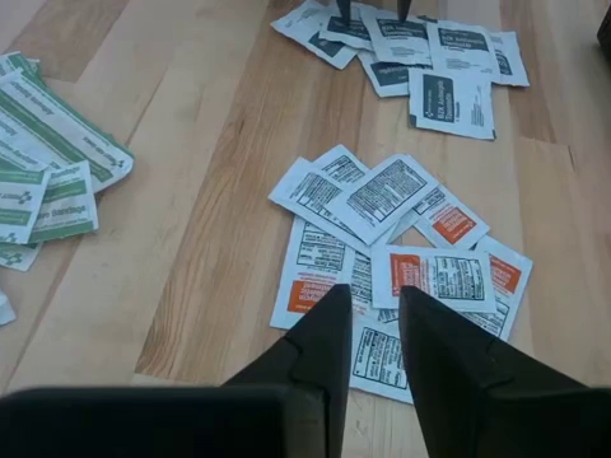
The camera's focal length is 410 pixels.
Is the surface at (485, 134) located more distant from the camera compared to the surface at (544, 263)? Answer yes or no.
yes
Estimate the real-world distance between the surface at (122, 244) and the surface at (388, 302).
12.7 cm
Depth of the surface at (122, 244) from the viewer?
19.9 cm
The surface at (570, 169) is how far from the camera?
24.6 cm
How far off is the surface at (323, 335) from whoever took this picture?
7.6 cm
